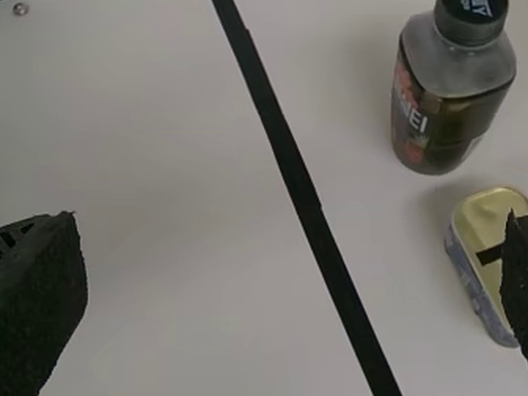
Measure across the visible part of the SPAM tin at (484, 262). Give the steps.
Actual size ≈ 8.8 cm
Edges: (479, 316), (492, 188)
Size in the image = √((492 − 479)² + (316 − 188)²) = 129 px
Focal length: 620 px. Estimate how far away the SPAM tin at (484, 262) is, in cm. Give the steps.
Depth = focal length × actual size / size in the image = 620 × 8.8 / 129 = 42.3 cm
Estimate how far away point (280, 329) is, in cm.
42.6
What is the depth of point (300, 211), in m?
0.463
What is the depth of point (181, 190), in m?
0.469
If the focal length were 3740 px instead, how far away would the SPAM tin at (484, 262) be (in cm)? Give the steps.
Depth = focal length × actual size / size in the image = 3740 × 8.8 / 129 = 255.1 cm
